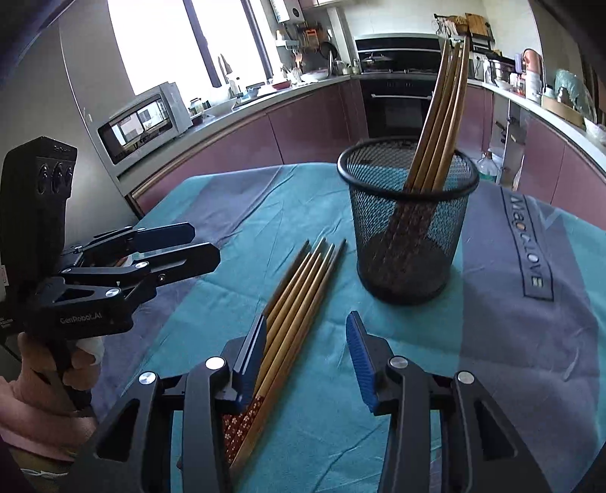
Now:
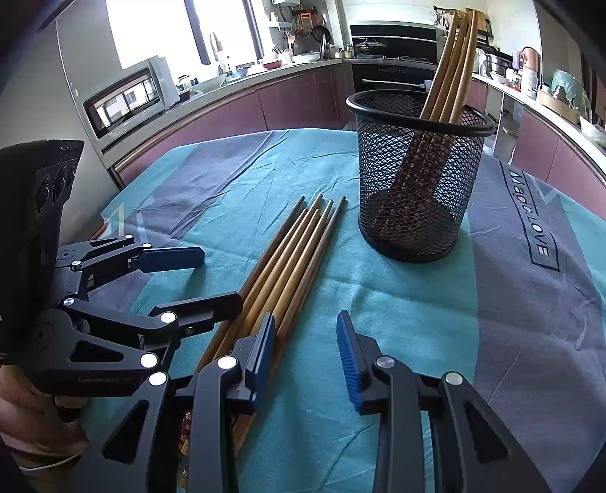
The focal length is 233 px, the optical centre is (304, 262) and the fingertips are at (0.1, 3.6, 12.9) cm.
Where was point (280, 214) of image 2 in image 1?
[287, 257]
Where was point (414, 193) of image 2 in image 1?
[404, 244]
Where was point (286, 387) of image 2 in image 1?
[285, 414]
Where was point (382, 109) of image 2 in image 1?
[375, 163]
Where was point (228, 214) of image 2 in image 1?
[240, 255]
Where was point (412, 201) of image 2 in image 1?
[402, 251]
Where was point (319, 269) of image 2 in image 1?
[318, 311]
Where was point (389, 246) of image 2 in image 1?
[382, 290]
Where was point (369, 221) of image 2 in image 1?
[365, 268]
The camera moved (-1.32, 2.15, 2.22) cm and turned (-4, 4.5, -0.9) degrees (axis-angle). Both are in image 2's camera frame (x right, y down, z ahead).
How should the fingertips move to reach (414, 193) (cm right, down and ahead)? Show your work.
Match in image 1: (404, 244)
Lens distortion: too large to triangulate
Depth by eye ≈ 11.1 cm
Right of the camera ≈ 5.9 cm
Down from the camera ≈ -3.7 cm
From the fingertips = (right, down, depth) - fingertips = (5.9, -3.7, 11.1) - (0.1, 3.6, 12.9) = (5.8, -7.3, -1.8) cm
Between the fingers? no
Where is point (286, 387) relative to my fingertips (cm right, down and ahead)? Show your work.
Match in image 1: (285, 414)
Lens distortion: too large to triangulate
Depth by eye ≈ 11.0 cm
Right of the camera ≈ -0.9 cm
Down from the camera ≈ 6.6 cm
From the fingertips = (right, down, depth) - fingertips = (-0.9, 6.6, 11.0) - (0.1, 3.6, 12.9) = (-1.0, 3.0, -1.9) cm
Between the fingers? no
